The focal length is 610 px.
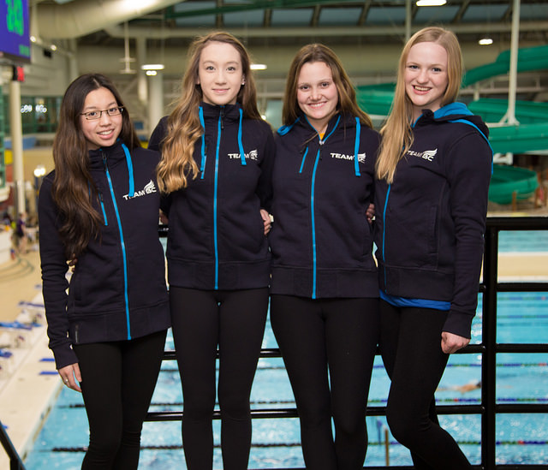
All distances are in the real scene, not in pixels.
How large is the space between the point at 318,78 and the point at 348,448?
1113 mm

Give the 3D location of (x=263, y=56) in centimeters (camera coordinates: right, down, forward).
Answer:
(-31, -523, 1789)

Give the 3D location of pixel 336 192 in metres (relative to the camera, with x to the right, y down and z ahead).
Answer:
(0.18, -0.13, 1.81)

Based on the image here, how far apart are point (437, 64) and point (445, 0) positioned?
7.29 m

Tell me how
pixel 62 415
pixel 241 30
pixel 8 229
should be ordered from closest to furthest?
pixel 62 415 < pixel 8 229 < pixel 241 30

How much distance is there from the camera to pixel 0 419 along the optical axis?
4848 millimetres

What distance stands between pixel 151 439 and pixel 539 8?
15783mm

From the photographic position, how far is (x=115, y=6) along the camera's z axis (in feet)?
38.6

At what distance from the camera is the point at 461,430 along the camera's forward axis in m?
6.44

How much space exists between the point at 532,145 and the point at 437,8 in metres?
6.92

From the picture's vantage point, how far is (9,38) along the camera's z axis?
6020mm

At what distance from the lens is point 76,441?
18.6ft

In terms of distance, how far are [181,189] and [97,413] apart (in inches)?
27.1

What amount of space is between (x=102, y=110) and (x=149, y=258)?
1.49ft

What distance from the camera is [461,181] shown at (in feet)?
5.31

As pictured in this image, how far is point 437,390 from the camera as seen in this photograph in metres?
7.28

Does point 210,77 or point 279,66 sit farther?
point 279,66

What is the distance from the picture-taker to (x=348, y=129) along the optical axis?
1.90 meters

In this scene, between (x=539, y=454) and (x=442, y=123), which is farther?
(x=539, y=454)

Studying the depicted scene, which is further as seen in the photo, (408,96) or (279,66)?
(279,66)

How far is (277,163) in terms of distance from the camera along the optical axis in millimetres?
1893

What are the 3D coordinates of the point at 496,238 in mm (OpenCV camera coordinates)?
(715, 11, 1960)

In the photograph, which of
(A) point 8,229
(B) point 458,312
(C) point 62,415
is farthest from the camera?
(A) point 8,229
